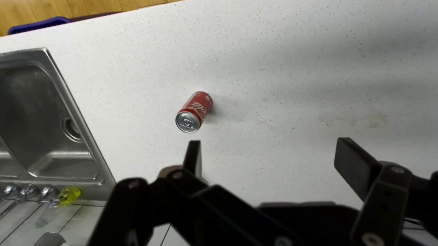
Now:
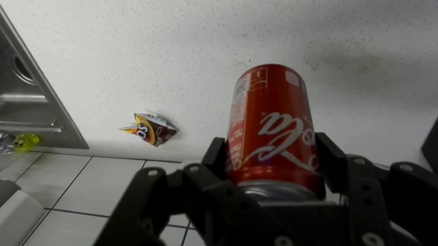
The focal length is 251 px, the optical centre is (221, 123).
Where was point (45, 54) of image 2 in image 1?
[96, 119]
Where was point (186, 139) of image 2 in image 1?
hidden
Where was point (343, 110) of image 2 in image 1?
hidden
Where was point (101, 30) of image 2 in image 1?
[144, 100]
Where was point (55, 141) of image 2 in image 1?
[94, 194]
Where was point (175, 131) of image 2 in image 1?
hidden
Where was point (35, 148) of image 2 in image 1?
[76, 201]
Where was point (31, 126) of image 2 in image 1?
[75, 181]
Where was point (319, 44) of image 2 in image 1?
[331, 105]
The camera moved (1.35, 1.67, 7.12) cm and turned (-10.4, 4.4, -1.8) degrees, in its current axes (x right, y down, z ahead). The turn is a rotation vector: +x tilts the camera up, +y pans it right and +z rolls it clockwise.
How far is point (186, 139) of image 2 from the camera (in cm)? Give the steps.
Match in image 1: hidden, so can't triangulate
Depth by eye ≈ 70.6 cm
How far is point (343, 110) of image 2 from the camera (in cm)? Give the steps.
Match in image 1: hidden, so can't triangulate
Depth by eye ≈ 54.4 cm
